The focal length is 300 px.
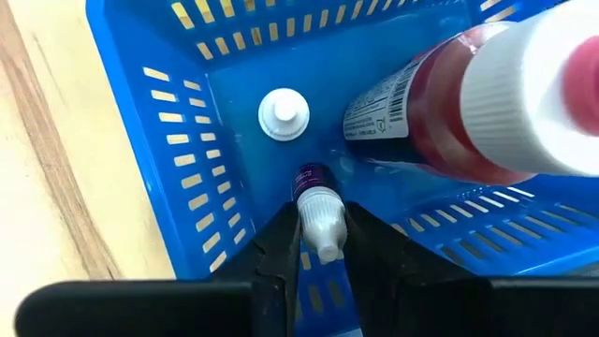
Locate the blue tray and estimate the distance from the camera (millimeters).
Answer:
(169, 132), 91 millimeters

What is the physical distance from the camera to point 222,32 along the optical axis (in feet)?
0.362

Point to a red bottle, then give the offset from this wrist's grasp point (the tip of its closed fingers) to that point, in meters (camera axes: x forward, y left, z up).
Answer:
(449, 123), offset (-0.050, -0.019, 0.027)

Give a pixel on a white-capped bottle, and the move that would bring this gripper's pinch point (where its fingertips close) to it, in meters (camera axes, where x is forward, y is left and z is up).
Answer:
(283, 111), offset (0.017, 0.016, 0.041)

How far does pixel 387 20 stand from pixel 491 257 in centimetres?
10.6

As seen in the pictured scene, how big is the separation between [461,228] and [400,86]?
0.238 ft

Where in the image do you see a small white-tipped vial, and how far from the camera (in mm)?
(317, 208), 95 mm

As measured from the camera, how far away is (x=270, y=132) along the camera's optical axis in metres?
0.133

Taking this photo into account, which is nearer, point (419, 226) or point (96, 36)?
point (96, 36)

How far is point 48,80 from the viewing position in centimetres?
13.1

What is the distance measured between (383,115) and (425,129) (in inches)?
0.80

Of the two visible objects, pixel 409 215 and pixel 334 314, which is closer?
pixel 334 314

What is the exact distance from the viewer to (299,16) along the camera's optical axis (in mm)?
115

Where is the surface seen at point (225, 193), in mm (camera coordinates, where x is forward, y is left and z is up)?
(119, 28, -10)

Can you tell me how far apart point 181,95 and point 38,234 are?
9.9 centimetres

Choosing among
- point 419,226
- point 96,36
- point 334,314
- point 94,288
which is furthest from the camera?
point 419,226

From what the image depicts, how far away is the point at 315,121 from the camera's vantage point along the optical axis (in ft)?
0.453

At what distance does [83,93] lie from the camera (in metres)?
0.133

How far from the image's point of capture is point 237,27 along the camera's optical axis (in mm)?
111

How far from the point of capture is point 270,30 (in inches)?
4.71

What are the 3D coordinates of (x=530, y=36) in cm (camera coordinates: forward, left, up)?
(4.4, -3.4, 1.9)
